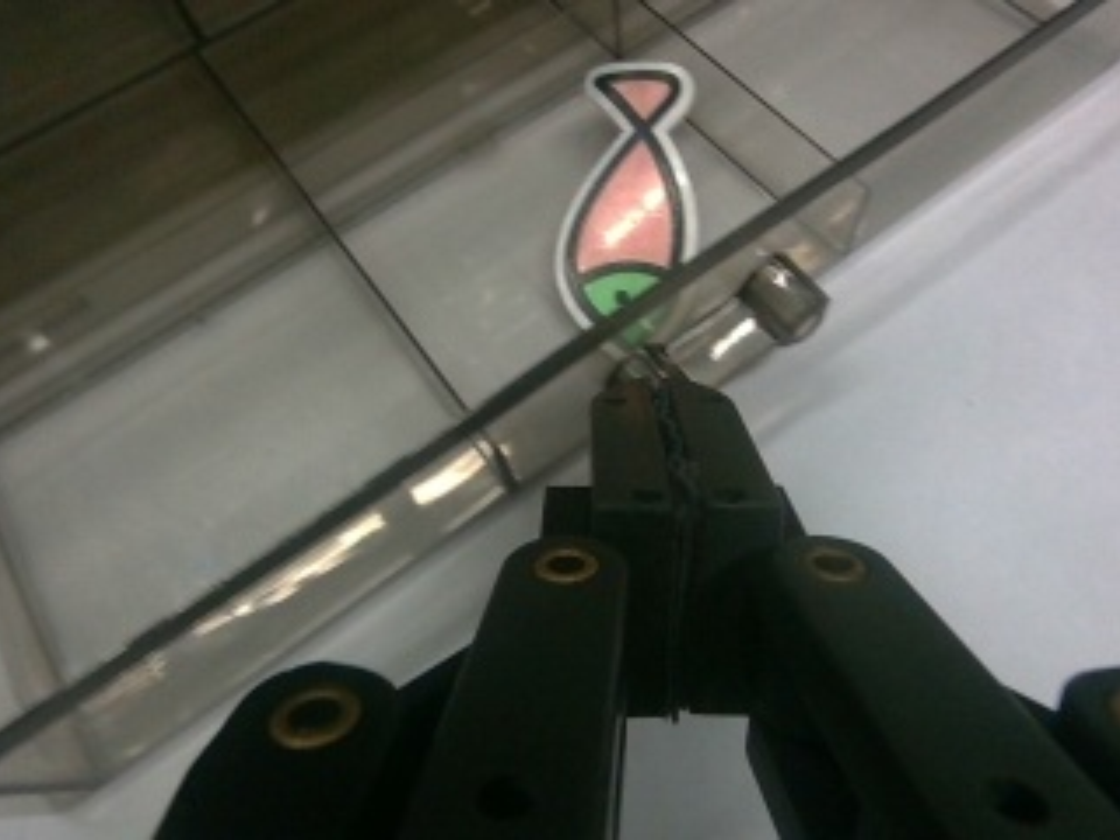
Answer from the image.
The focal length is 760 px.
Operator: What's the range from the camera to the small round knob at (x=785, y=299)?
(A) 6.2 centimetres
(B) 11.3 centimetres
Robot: (B)
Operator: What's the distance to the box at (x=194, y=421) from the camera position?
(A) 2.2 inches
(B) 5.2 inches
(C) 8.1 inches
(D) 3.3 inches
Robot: (B)
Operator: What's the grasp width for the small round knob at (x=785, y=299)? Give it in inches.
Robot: 0.5 inches.
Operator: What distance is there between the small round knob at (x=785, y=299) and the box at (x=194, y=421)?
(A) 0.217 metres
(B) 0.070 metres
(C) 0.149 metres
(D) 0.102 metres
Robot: (D)
